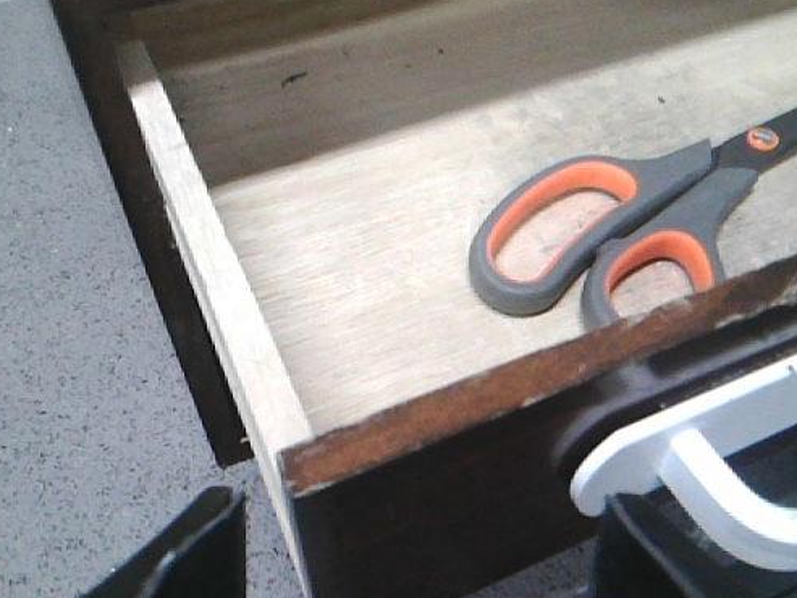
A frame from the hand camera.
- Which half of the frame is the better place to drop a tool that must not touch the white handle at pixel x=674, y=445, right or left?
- Left.
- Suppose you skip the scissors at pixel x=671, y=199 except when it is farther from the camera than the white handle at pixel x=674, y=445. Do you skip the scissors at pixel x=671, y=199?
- No.
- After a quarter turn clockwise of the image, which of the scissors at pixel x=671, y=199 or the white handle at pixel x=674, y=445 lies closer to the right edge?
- The scissors.
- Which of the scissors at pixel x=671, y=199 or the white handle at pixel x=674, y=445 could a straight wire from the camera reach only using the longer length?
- The scissors.
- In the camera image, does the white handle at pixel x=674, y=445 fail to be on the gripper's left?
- Yes.
